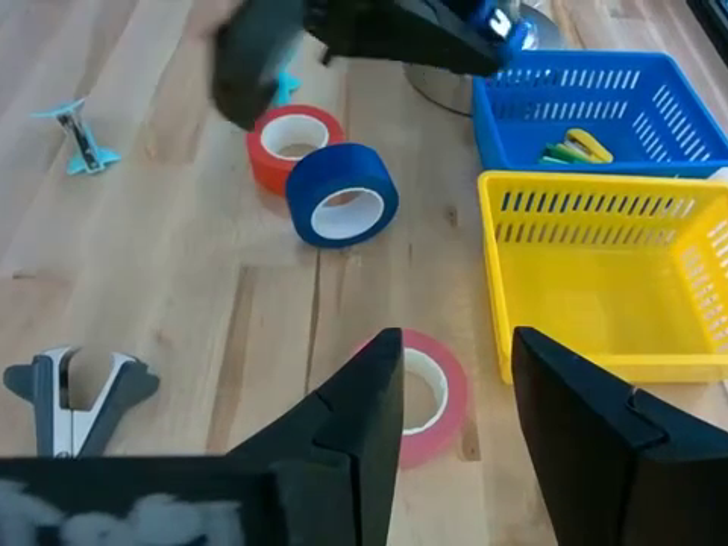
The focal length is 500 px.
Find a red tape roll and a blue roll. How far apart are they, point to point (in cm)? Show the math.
Red tape roll: pixel (294, 126), depth ≈ 32.8 cm
Blue roll: pixel (342, 172), depth ≈ 25.8 cm
Gap in the image plane ≈ 6.2 cm
Depth gap = 32.8 − 25.8 = 7.0 cm
Straight-line distance = √(gap in the image plane² + depth gap²) = √(6.2² + 7.0²) = 9.4 cm
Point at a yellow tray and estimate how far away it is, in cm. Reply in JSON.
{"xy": [628, 264], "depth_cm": 31.5}
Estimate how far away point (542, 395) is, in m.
0.095
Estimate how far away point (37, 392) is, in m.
0.215
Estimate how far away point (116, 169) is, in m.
0.320
